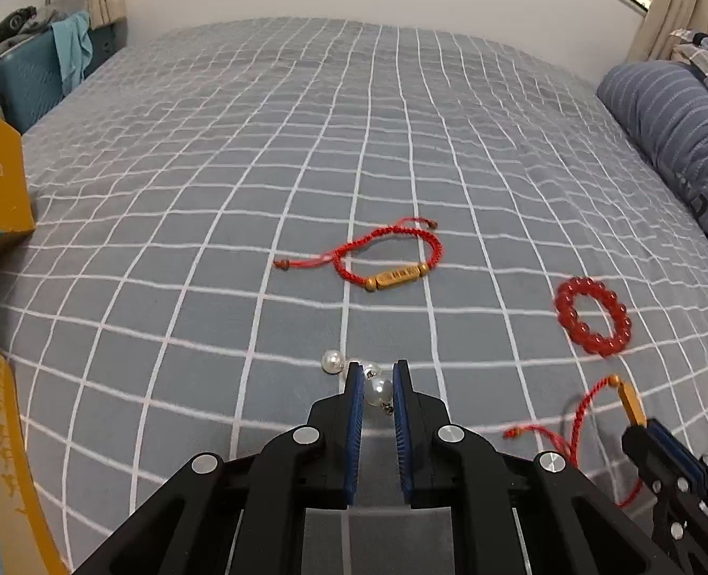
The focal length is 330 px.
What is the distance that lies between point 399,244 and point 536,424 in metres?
0.146

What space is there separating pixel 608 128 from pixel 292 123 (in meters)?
0.748

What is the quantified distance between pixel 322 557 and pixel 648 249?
0.432 meters

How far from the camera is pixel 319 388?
0.153 meters

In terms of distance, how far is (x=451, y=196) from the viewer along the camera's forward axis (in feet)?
0.899

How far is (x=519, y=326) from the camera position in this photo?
0.185 meters

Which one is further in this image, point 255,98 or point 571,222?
point 255,98

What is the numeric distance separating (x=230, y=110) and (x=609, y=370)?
1.649ft

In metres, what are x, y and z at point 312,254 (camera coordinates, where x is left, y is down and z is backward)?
(0.027, -0.021, -0.211)

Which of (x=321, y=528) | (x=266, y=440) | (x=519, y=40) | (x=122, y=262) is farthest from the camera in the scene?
(x=519, y=40)

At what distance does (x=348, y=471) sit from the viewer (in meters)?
0.066

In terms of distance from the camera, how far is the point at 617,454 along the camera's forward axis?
0.125 metres

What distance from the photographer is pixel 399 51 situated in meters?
0.586

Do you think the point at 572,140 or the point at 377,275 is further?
the point at 572,140

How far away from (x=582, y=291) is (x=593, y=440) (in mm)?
122

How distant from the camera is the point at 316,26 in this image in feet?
2.086

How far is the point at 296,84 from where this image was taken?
0.452 meters

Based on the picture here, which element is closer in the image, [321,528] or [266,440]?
[321,528]

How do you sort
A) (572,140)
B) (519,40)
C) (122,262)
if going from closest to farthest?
1. (122,262)
2. (572,140)
3. (519,40)

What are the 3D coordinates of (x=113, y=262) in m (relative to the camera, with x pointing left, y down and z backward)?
(0.176, -0.020, -0.191)

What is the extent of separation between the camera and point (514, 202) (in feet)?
0.926

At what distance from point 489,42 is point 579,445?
3.195 feet

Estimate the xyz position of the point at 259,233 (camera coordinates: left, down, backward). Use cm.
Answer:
(6.6, -3.8, -21.9)
